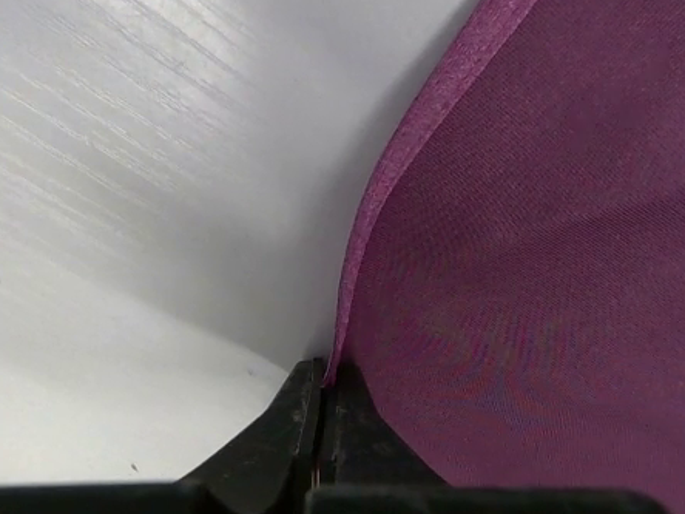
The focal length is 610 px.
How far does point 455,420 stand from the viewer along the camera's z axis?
0.505 ft

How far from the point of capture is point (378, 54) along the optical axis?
0.354 feet

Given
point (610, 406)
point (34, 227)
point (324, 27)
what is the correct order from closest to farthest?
point (324, 27)
point (34, 227)
point (610, 406)

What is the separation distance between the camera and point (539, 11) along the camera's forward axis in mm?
101

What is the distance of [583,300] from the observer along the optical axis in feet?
0.433

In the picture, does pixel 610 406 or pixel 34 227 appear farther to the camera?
pixel 610 406

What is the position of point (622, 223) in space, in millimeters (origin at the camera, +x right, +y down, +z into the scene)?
(57, -7, 121)

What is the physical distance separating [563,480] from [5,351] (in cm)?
15.5

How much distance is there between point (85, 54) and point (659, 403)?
15.1 cm

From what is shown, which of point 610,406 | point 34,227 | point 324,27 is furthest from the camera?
point 610,406

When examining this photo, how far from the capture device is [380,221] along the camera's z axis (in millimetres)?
123

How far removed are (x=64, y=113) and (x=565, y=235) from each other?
0.330 ft

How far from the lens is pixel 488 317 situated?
0.445ft

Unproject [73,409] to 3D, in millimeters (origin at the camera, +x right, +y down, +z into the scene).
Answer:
(-72, 41, 160)

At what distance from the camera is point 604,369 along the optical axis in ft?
0.470

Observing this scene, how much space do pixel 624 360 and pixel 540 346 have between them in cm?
2.1

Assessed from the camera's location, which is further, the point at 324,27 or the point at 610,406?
the point at 610,406

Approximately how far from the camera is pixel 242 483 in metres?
0.075

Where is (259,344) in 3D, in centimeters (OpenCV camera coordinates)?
(-2.0, 2.1, 14.5)

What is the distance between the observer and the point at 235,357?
14.8 cm

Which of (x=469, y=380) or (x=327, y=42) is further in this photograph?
(x=469, y=380)

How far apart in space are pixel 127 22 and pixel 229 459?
7.5cm

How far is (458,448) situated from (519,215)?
7.2 centimetres
